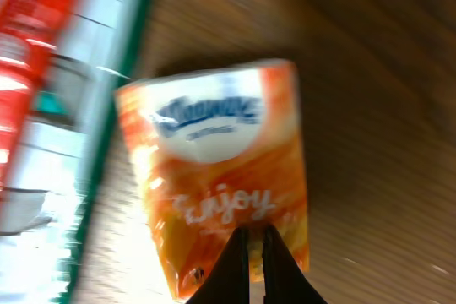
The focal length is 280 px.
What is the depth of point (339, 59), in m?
0.109
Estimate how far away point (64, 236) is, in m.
0.104
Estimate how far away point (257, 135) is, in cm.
8.7
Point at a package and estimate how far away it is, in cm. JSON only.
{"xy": [209, 121], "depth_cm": 8.5}
